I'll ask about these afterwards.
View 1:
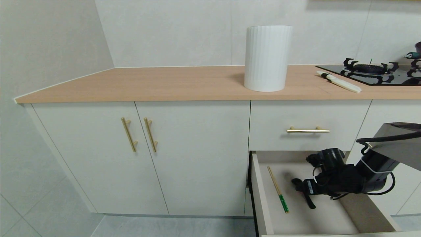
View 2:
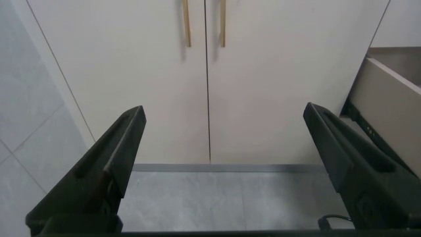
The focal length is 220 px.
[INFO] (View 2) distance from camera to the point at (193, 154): 81.7 centimetres.
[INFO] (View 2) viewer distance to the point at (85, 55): 56.7 centimetres.
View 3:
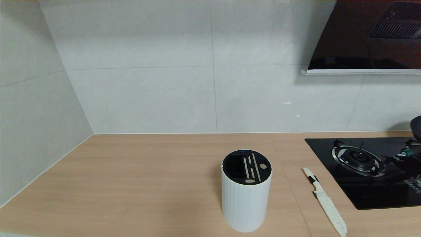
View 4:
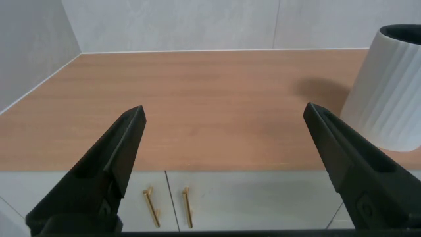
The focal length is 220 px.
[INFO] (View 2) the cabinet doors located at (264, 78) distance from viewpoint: 61.1 centimetres.
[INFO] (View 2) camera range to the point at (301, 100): 65.5 centimetres.
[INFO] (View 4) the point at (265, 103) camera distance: 56.9 centimetres.
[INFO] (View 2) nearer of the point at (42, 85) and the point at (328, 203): The point at (42, 85).
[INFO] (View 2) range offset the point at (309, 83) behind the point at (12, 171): 12.6 centimetres.
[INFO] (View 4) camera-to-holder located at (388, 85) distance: 37.4 centimetres.
